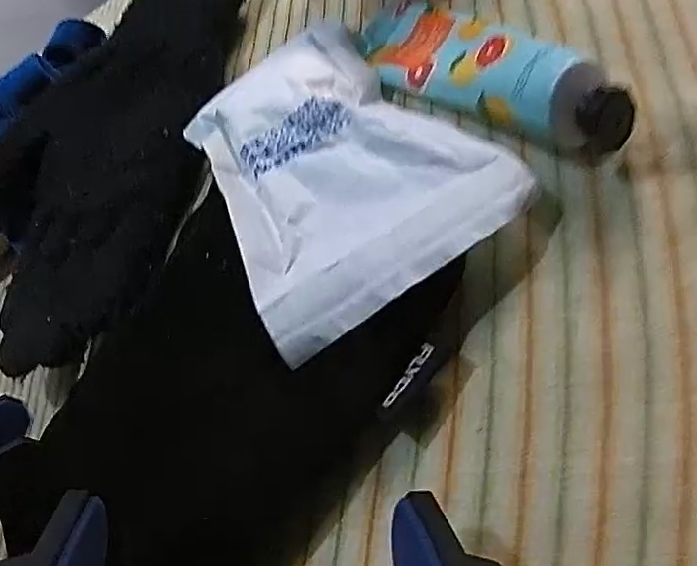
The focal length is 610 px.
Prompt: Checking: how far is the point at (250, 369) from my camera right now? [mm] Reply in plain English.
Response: It's 155mm away.

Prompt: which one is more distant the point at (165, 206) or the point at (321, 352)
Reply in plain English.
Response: The point at (165, 206) is the farther one.

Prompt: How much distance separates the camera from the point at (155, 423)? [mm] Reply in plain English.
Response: It's 165mm away.

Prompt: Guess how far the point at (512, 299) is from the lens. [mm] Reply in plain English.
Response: The point at (512, 299) sits about 145mm away.

